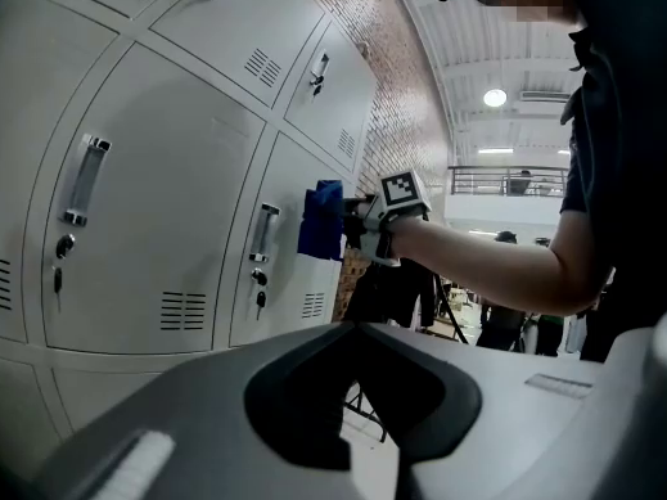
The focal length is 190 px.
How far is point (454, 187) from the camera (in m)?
4.981
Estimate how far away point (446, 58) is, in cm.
315.9
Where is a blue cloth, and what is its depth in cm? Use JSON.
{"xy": [321, 226], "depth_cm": 37.5}
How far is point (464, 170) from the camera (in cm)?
490.6
